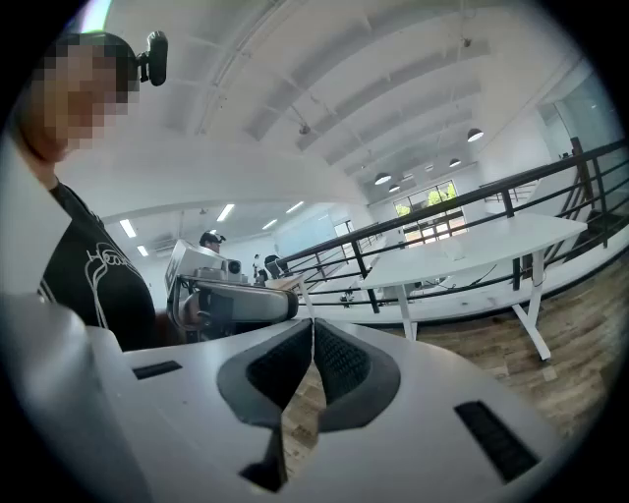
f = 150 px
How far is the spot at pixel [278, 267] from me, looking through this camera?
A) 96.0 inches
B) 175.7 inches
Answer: A
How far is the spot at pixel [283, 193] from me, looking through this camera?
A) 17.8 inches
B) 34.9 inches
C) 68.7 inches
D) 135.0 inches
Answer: D
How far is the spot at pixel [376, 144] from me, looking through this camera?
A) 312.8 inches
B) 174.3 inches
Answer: B
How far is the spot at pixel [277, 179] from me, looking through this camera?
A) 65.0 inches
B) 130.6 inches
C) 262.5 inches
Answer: B
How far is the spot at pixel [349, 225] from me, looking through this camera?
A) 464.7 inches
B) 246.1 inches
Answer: B
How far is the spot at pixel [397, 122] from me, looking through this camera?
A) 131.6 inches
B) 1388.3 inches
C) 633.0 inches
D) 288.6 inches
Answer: A
